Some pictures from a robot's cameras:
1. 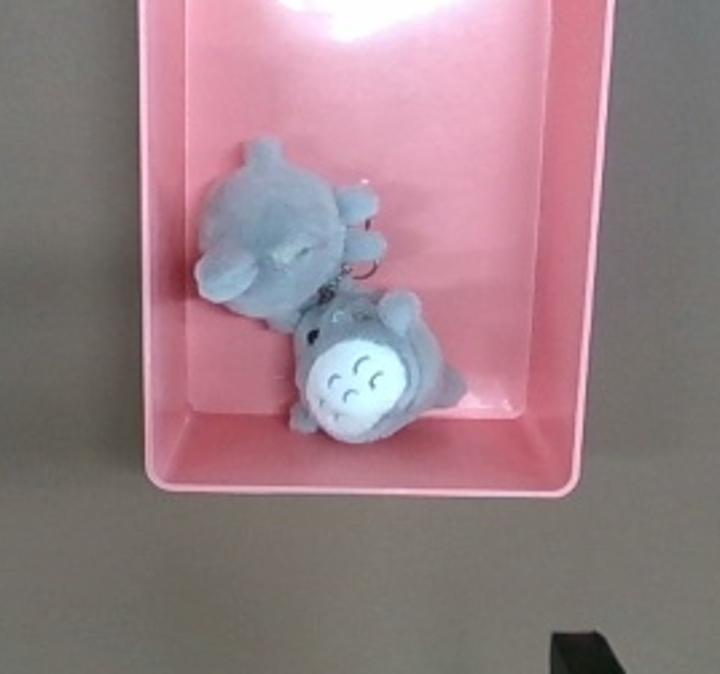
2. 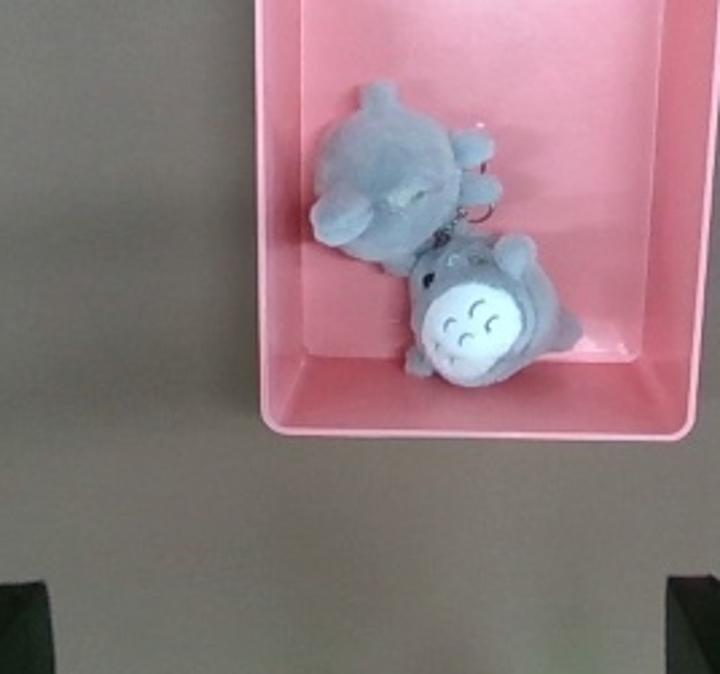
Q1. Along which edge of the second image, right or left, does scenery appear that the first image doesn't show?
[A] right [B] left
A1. [B] left

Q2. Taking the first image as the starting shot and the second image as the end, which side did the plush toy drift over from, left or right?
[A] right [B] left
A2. [B] left

